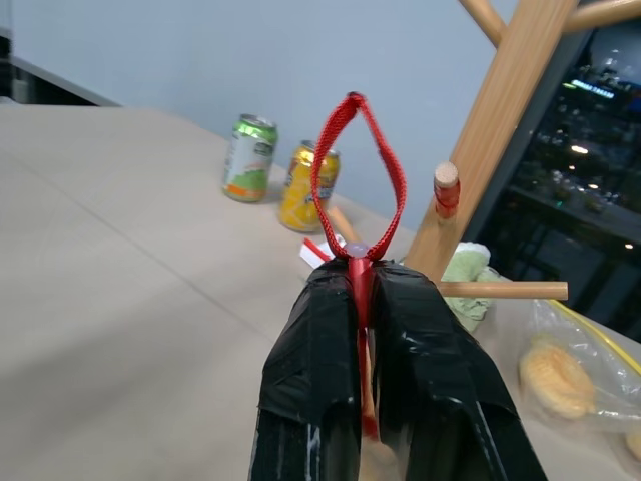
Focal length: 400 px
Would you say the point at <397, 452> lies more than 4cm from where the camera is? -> Yes
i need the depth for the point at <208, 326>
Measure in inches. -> Around 13.0in
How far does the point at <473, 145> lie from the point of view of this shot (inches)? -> Around 6.9in
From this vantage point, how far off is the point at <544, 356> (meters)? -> Around 0.376m
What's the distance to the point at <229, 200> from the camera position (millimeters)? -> Around 581mm
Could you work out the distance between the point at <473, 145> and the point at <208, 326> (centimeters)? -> Around 24.9cm
